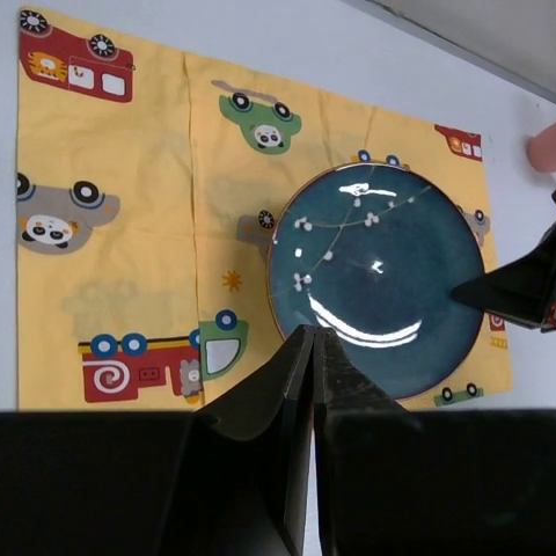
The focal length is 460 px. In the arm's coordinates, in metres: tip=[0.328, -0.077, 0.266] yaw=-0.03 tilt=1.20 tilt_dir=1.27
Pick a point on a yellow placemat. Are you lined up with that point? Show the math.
Yellow placemat: pixel (163, 156)
Going straight down, the gripper lands at: (142, 365)
Gap right in the image ≈ 0.001 m
Gap up in the image ≈ 0.178 m
Image right, in the arm's axes = (cos(yaw), sin(yaw)) = (cos(-0.03), sin(-0.03)) = (1.000, -0.030)
Image up, in the arm's axes = (-sin(yaw), cos(yaw)) = (0.030, 1.000)
Move = gap right · image right + gap up · image up = 0.001 · (1.000, -0.030) + 0.178 · (0.030, 1.000) = (0.006, 0.178) m
Goal = tip + move = (0.328, -0.077) + (0.006, 0.178) = (0.334, 0.101) m
Length of the move = √(0.006² + 0.178²) = 0.178 m
Lined up (within 0.02 m)? 0.178 ≥ 0.02, so no
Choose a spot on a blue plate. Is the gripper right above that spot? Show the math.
Blue plate: pixel (372, 249)
Going straight down, the gripper lands at: (142, 365)
Gap right in the image ≈ 0.187 m
Gap up in the image ≈ 0.112 m
Image right, in the arm's axes = (cos(yaw), sin(yaw)) = (cos(-0.03), sin(-0.03)) = (1.000, -0.030)
Image up, in the arm's axes = (-sin(yaw), cos(yaw)) = (0.030, 1.000)
Move = gap right · image right + gap up · image up = 0.187 · (1.000, -0.030) + 0.112 · (0.030, 1.000) = (0.190, 0.106) m
Goal = tip + move = (0.328, -0.077) + (0.190, 0.106) = (0.518, 0.029) m
Length of the move = √(0.190² + 0.106²) = 0.218 m
Lined up (within 0.02 m)? 0.218 ≥ 0.02, so no
